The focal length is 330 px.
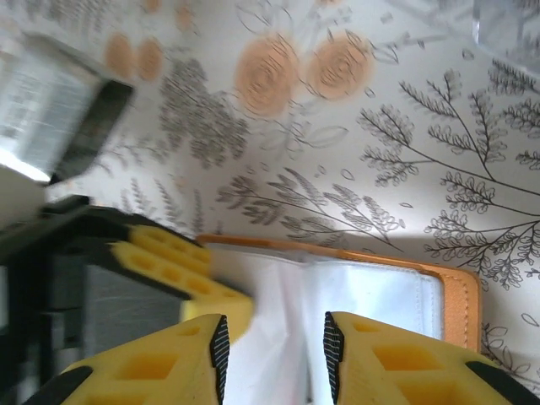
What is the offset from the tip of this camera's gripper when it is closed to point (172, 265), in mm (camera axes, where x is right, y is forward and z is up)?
(-41, 38, 10)

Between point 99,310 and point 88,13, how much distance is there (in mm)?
271

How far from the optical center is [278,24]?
166mm

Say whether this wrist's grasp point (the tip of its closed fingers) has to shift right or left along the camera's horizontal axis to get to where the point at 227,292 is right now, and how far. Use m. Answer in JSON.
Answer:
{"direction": "left", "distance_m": 0.020}

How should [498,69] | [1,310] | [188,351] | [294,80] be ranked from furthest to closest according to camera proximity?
[294,80]
[498,69]
[1,310]
[188,351]

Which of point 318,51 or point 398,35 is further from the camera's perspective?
point 318,51

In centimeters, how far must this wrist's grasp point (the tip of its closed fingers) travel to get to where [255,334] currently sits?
7.2

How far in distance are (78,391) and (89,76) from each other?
0.086 metres

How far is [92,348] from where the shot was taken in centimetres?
11.0

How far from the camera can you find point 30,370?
11.3 centimetres

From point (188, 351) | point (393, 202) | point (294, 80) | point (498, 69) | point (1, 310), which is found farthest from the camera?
point (294, 80)

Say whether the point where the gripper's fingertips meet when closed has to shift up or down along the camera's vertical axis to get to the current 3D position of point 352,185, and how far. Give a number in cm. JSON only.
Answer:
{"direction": "up", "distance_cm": 4.3}

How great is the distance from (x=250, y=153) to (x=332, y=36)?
72 mm

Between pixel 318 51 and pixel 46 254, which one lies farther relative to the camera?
pixel 318 51

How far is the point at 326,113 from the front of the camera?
0.155m

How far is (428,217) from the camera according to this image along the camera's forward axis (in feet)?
0.437

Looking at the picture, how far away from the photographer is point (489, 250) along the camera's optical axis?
122 millimetres

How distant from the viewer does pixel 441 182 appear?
0.129 m

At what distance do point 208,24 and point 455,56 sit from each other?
0.451 feet

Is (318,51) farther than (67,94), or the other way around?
(318,51)

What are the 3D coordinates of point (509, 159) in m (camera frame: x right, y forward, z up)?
(0.084, 0.116, 0.015)

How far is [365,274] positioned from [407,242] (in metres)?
0.023

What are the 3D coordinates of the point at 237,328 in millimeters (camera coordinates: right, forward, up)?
(-14, 135, -52)

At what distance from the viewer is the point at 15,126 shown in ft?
0.324

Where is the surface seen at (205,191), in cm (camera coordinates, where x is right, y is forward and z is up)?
(-4.3, 20.9, 0.7)

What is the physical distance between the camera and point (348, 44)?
0.145 m

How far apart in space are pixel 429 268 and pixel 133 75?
0.768 ft
